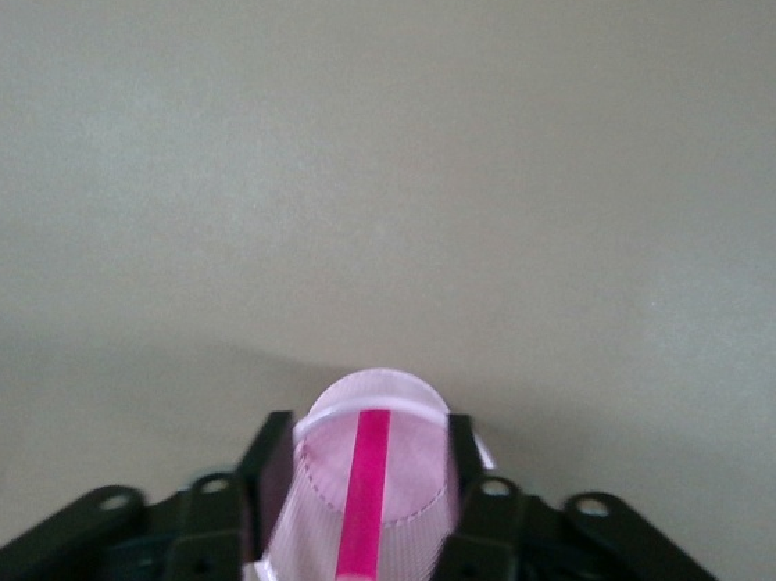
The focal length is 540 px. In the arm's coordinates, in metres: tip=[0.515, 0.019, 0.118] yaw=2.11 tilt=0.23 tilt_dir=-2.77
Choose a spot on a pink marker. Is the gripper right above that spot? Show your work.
Pink marker: at (363, 519)
Where the gripper would land: (372, 432)
Offset right in the image ~ -0.003 m
Offset up in the image ~ -0.026 m
Image right, in the arm's axes = (cos(yaw), sin(yaw)) = (cos(2.11), sin(2.11)) = (-0.513, 0.858)
Image up, in the arm's axes = (-sin(yaw), cos(yaw)) = (-0.858, -0.513)
Move = offset right * image right + offset up * image up = -0.003 * (-0.513, 0.858) + (-0.026) * (-0.858, -0.513) = (0.024, 0.011) m
New position = tip + move = (0.515, 0.019) + (0.024, 0.011) = (0.539, 0.030) m
Length of the move = sqrt(0.024**2 + 0.011**2) = 0.026 m
Lined up (within 0.02 m)? 0.026 >= 0.02, so no
